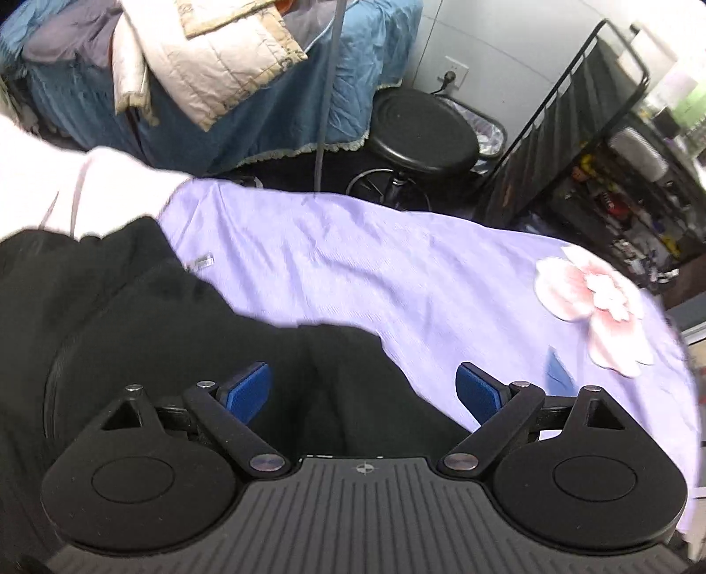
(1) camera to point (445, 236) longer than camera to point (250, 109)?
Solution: No.
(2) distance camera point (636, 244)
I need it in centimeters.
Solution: Depth: 46.6 cm.
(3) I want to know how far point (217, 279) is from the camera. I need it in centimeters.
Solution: Roughly 27.3 cm.
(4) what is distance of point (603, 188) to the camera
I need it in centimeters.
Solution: About 42.9 cm from the camera.
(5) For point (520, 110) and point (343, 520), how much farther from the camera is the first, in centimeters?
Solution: Approximately 79.3 cm.
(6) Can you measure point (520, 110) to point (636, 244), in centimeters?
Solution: The distance is about 60.2 cm.
